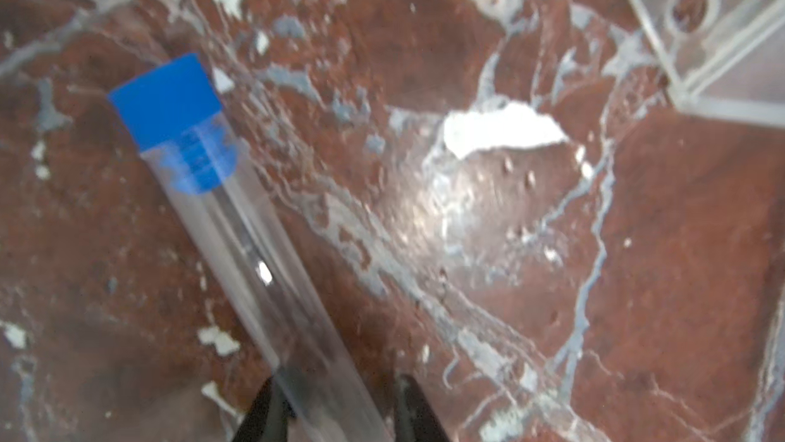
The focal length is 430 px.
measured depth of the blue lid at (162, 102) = 8cm
